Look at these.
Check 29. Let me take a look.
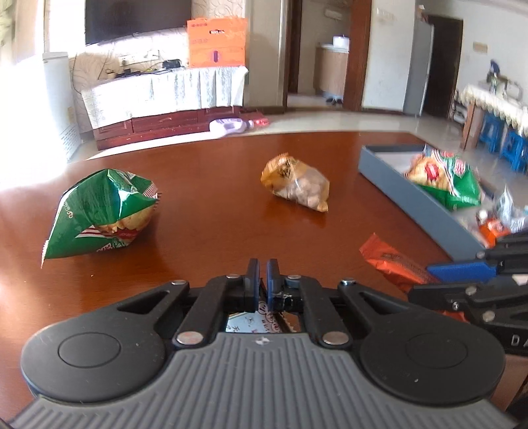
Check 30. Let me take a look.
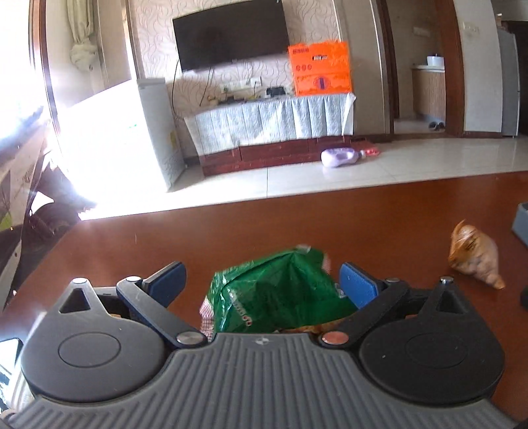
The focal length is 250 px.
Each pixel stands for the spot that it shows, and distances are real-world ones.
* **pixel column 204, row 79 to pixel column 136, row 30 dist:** 0.94 m.
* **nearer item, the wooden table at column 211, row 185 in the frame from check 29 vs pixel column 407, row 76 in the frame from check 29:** The wooden table at column 211, row 185 in the frame from check 29.
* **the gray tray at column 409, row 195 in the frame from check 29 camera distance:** 0.27 m.
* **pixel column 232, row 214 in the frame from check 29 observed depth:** 0.27 m.
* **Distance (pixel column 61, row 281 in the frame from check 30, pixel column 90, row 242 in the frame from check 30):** 0.11 m.
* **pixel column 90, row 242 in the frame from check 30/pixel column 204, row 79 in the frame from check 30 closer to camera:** Pixel column 90, row 242 in the frame from check 30.
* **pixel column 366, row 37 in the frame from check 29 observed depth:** 2.16 m.
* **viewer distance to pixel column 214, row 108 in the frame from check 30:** 1.79 m.
